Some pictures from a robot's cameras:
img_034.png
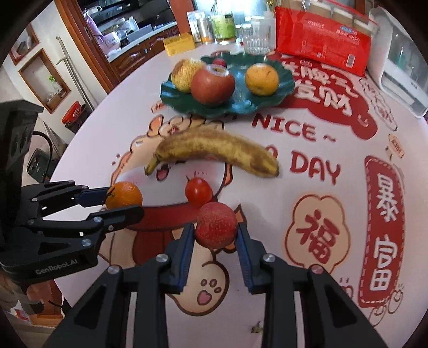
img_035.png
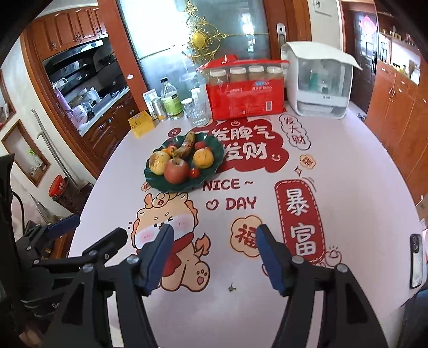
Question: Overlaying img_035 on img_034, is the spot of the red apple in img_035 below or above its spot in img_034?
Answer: Below.

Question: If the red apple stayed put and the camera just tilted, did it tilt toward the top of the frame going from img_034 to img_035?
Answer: Yes.

